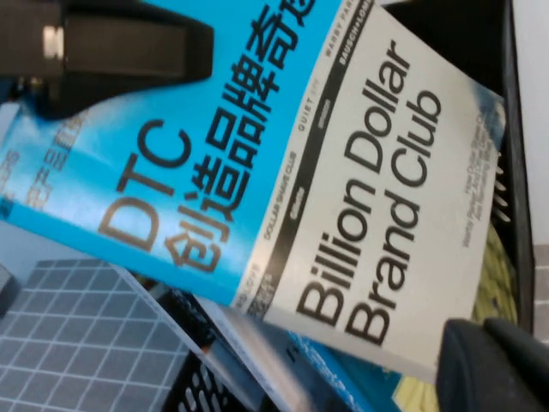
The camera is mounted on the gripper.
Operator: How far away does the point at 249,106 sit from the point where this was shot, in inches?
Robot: about 10 in
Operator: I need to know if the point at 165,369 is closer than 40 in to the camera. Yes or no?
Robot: yes
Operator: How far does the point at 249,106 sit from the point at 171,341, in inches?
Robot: about 16 in
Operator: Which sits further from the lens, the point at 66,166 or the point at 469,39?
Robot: the point at 469,39
